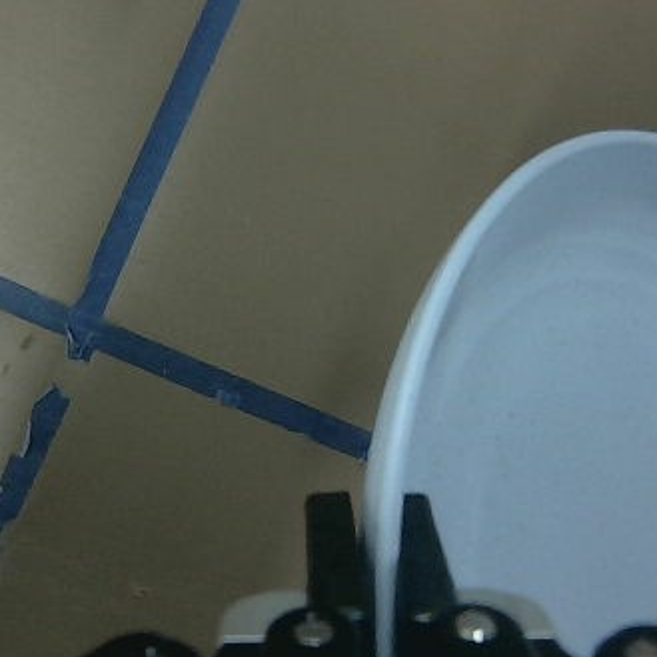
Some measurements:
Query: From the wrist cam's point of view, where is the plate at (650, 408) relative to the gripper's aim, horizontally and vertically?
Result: Right 72 mm, then up 7 mm
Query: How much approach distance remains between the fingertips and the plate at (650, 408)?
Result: 58 mm
